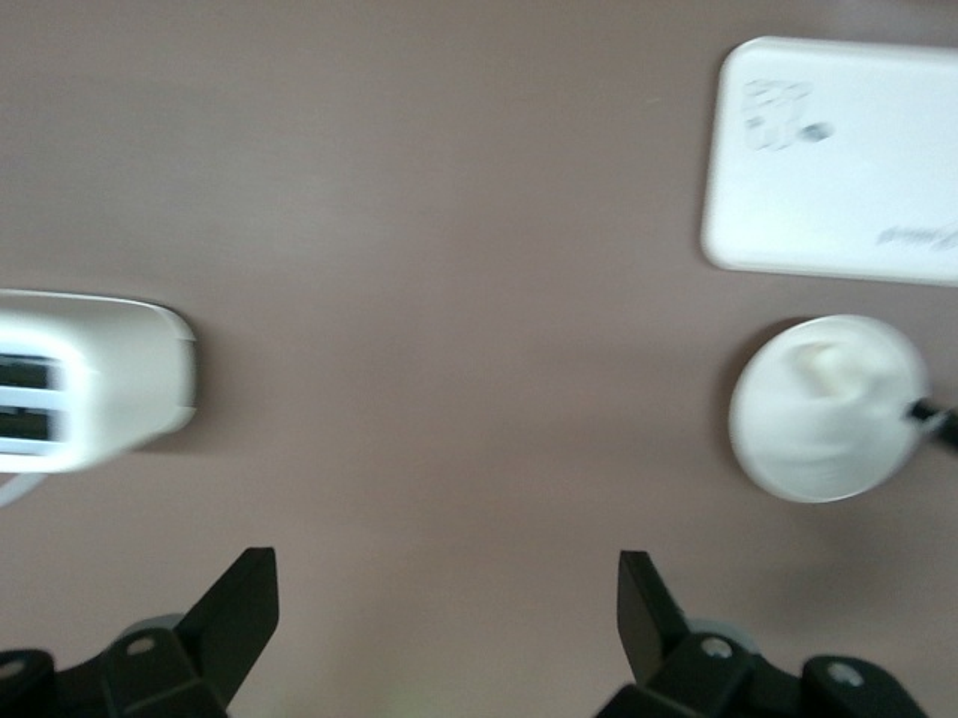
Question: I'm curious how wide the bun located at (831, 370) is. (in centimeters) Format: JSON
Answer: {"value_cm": 22.3}

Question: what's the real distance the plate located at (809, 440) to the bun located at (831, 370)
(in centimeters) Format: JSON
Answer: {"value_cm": 7.9}

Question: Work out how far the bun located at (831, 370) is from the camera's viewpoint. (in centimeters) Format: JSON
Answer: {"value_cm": 60.9}

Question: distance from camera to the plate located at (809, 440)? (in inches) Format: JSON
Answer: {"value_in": 24.4}

